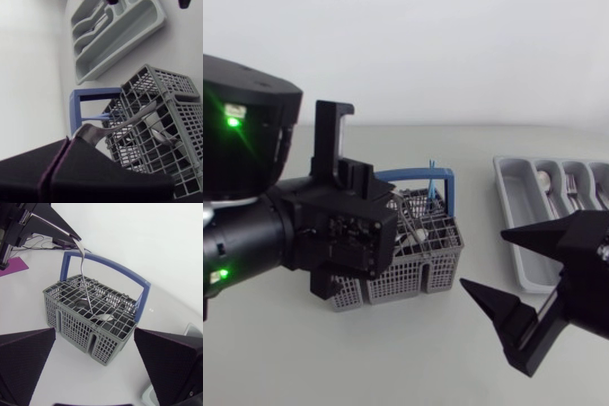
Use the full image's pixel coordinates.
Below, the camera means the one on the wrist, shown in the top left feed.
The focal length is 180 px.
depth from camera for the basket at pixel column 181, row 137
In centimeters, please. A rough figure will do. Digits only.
20
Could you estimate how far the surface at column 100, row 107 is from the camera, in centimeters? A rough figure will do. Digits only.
57
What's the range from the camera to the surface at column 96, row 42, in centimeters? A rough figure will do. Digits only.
51
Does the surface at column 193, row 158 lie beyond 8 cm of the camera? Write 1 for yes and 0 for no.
1
